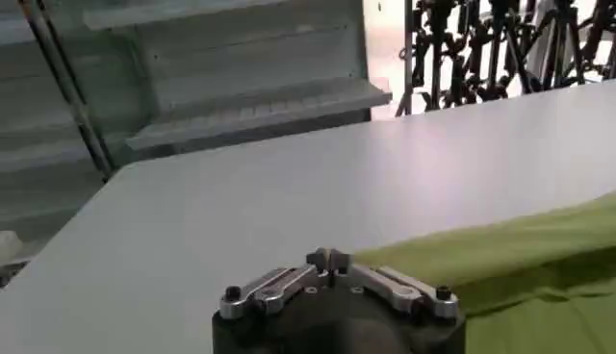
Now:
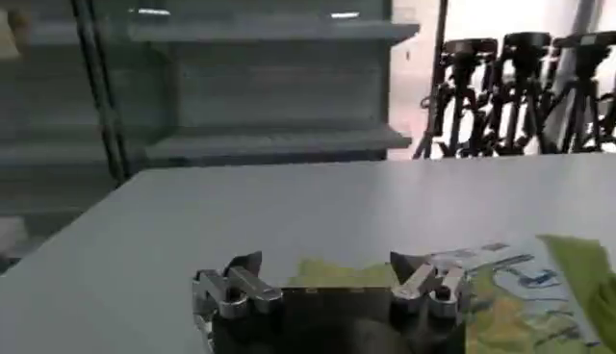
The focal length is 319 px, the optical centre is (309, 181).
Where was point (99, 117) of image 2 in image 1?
[73, 114]
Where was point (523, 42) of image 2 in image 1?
out of view
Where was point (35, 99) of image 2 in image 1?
[3, 103]
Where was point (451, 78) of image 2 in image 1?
[427, 24]
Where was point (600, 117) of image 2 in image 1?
[581, 45]
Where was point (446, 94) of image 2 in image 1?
[423, 42]
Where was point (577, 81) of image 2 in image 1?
[557, 10]
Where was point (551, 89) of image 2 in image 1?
[530, 22]
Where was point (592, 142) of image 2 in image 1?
[574, 73]
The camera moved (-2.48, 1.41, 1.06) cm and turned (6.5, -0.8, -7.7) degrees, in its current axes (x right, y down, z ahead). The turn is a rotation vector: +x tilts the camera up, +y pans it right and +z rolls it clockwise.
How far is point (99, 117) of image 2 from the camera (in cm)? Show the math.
Same point in image 1: (73, 114)
Lens distortion: small
Without the rotation = (73, 114) rotated by (-6.5, 0.8, 7.7) degrees = (93, 122)
Parallax in x = 93 - 99 = -6 px, too small to triangulate
Depth by eye ≈ 91.7 cm
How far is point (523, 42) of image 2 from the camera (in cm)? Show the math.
Same point in image 1: out of view, so can't triangulate
Depth by eye ≈ 119.0 cm
